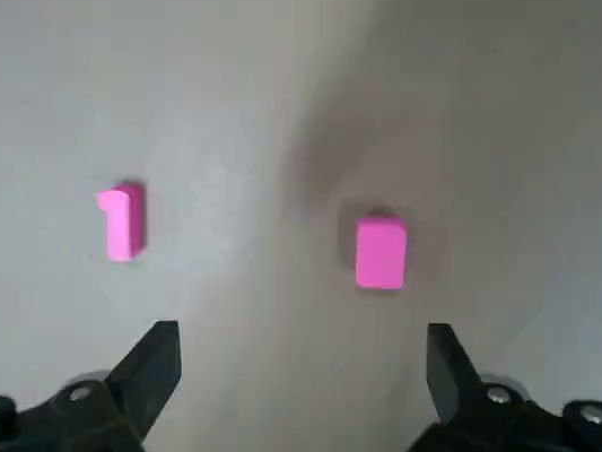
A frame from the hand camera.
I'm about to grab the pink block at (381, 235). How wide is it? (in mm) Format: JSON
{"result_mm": 22}
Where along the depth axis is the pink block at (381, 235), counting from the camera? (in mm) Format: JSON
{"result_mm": 206}
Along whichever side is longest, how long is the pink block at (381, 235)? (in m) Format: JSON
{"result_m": 0.034}
